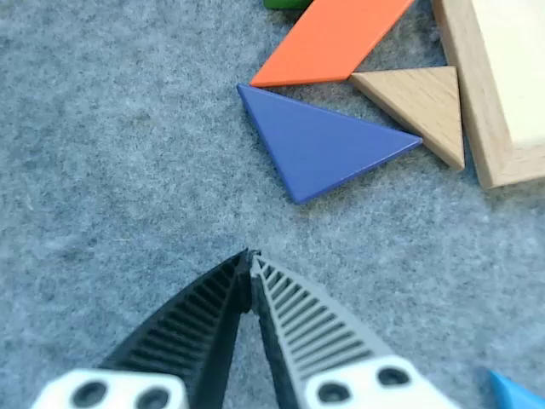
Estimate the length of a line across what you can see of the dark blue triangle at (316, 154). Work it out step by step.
Real span ≈ 3.1 cm
Edges: (303, 202), (330, 110)
Span in the image = √((330 − 303)² + (202 − 110)²) = 96 px
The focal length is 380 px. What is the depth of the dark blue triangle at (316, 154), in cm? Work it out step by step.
Distance from the camera = focal length × real span / span in the image = 380 × 3.1 / 96 = 12.3 cm
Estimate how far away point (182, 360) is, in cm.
8.3
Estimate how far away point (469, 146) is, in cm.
12.9
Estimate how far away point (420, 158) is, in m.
0.131
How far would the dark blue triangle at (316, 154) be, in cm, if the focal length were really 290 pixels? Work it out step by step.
Distance from the camera = focal length × real span / span in the image = 290 × 3.1 / 96 = 9.4 cm
